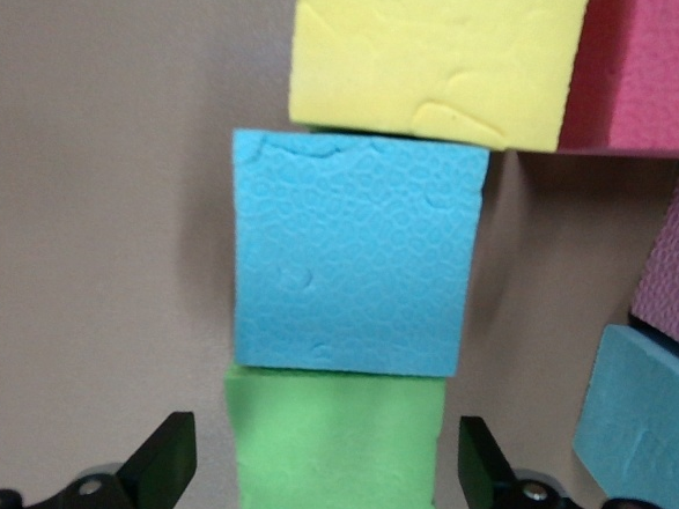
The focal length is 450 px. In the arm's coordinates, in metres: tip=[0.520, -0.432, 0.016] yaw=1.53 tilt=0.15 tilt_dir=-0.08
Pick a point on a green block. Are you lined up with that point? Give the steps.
Green block: at (330, 463)
Where the gripper would land: (328, 440)
Gap right in the picture: about 0.003 m
Gap up in the picture: about 0.016 m (as if seen from straight overhead; perspective puts the point's pixel below the landing spot)
Picture right, in the arm's axes = (cos(yaw), sin(yaw)) = (cos(1.53), sin(1.53)) = (0.041, 0.999)
Picture up, in the arm's axes = (-sin(yaw), cos(yaw)) = (-0.999, 0.041)
Move = gap right * picture right + gap up * picture up = 0.003 * (0.041, 0.999) + 0.016 * (-0.999, 0.041) = (-0.016, 0.004) m
New position = tip + move = (0.520, -0.432) + (-0.016, 0.004) = (0.504, -0.428) m
Length of the move = sqrt((-0.016)^2 + 0.004^2) = 0.016 m
Lined up (within 0.02 m)? 0.016 < 0.02, so yes
